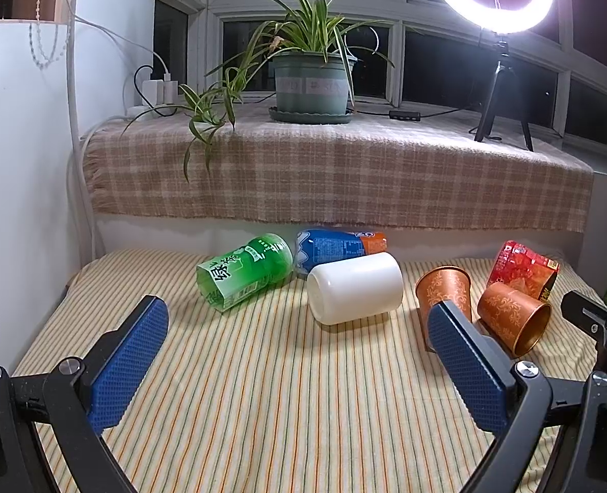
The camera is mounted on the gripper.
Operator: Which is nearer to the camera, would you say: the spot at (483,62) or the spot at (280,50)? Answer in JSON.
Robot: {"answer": "spot at (280,50)"}
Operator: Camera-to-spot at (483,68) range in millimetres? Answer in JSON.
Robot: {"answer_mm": 998}
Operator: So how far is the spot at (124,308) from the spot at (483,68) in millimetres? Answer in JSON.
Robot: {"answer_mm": 1432}
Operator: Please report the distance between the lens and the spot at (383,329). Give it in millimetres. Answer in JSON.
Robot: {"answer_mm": 362}
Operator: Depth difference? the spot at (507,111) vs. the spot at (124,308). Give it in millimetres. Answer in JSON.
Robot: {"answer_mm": 723}
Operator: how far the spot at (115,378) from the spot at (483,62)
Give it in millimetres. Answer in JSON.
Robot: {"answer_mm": 1452}
